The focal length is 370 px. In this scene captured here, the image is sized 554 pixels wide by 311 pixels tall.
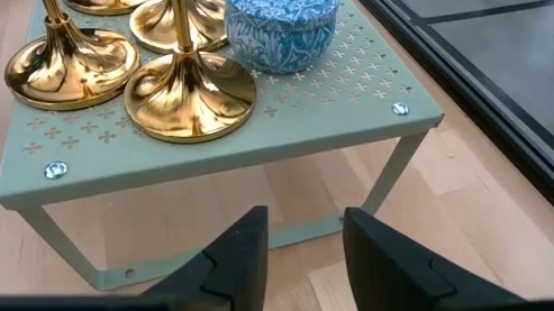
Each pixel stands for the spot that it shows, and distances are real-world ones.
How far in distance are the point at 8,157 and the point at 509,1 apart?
118.45 inches

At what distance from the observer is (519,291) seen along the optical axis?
0.275 meters

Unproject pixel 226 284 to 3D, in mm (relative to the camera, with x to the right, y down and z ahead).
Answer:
(-9, 22, 61)

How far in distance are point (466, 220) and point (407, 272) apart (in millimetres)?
286

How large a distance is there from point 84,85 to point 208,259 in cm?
14.9

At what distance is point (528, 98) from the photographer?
5.921 ft

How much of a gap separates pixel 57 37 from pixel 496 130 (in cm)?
39.2

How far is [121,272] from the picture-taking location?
10.39 inches

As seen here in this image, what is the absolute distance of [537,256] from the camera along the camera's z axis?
295mm

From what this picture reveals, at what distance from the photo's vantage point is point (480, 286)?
0.201ft

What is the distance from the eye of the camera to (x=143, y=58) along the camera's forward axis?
0.212m

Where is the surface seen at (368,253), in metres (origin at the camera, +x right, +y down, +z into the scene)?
(0.021, 0.023, 0.084)

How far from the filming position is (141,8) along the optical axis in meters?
0.236

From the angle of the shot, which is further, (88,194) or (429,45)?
(429,45)

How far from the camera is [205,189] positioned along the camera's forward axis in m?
0.315

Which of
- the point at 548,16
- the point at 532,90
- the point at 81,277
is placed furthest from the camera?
the point at 548,16

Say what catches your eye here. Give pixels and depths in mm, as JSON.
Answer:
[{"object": "blue candle", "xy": [280, 17], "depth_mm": 179}]

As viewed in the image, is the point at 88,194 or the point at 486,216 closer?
the point at 88,194
